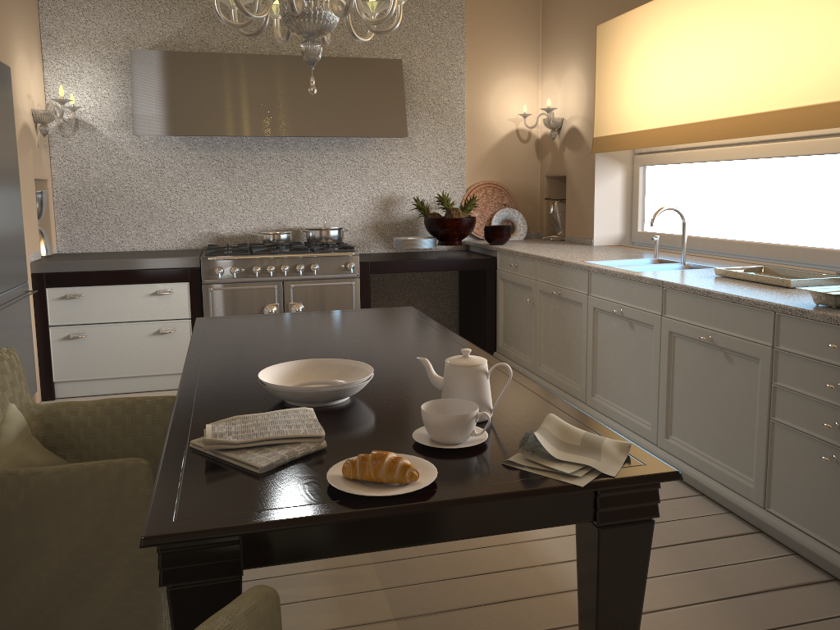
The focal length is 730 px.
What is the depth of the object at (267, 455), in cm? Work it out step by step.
Endpoints: (190, 445), (327, 446)
Actual size ≈ 27.3 cm
Size in the image = √((327 - 190)² + (446 - 445)²) = 137 px
Depth = focal length · actual size / size in the image = 730 · 27.3 / 137 = 145.5 cm
